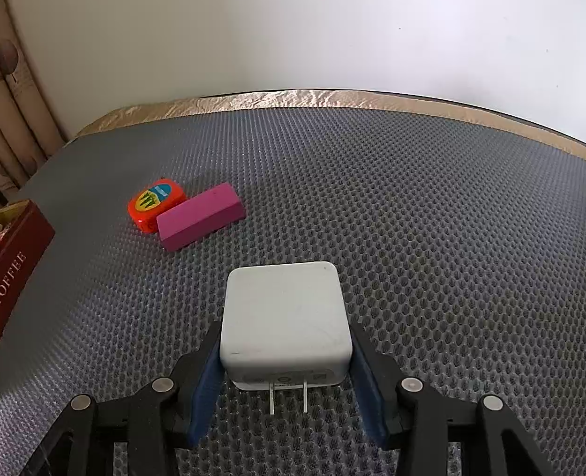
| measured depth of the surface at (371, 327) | 5 in. |
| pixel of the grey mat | (429, 219) |
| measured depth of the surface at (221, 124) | 13 in. |
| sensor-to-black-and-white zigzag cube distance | Black-and-white zigzag cube not found. |
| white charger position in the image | (286, 317) |
